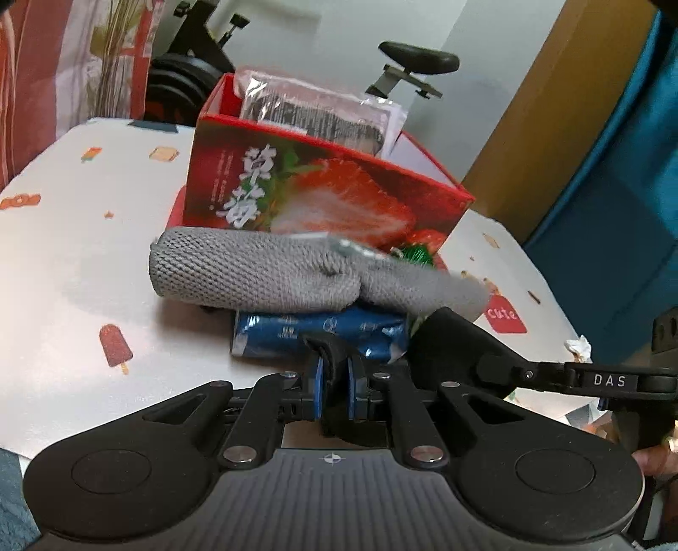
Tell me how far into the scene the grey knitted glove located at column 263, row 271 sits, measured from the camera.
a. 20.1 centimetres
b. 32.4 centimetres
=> a
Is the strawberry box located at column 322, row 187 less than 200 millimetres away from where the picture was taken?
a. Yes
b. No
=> b
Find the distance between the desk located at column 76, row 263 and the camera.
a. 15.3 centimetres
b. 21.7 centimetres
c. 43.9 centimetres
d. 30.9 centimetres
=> b
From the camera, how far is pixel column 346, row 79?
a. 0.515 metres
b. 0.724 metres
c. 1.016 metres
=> c
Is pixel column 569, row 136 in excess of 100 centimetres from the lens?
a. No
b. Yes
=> a
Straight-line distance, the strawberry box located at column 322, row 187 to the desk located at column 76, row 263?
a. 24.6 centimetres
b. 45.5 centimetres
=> a
